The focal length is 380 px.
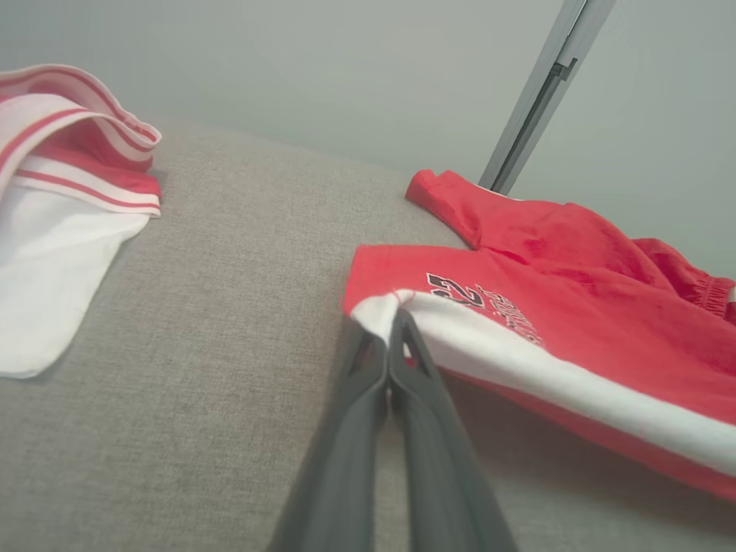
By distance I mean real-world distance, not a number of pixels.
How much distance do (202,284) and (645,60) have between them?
725 millimetres

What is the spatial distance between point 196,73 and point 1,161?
1.623ft

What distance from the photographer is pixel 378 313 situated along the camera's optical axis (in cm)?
9.7

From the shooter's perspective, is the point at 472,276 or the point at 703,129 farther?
the point at 703,129

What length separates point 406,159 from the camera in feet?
2.184

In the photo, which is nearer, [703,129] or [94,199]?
[94,199]

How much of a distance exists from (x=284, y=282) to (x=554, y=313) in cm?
16.1

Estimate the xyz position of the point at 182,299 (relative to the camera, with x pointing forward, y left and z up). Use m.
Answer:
(0.183, 0.087, -0.011)

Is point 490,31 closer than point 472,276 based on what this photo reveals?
No

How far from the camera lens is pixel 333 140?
0.644 meters

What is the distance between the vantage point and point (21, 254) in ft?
0.561

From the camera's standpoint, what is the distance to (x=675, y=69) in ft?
1.858

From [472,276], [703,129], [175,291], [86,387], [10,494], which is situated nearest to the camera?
[10,494]

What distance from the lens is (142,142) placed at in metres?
0.227

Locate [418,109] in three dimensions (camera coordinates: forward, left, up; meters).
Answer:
(0.613, -0.082, 0.268)

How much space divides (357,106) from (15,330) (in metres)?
0.557

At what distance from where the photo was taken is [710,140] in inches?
24.89

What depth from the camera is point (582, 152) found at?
2.165ft

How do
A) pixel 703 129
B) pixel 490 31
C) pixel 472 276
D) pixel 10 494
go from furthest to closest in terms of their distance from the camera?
pixel 703 129 → pixel 490 31 → pixel 472 276 → pixel 10 494

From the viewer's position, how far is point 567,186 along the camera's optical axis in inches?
27.60

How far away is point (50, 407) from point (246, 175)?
0.655ft

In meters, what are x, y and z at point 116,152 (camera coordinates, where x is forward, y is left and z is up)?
(0.217, 0.138, 0.068)

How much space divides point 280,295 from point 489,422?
0.396ft
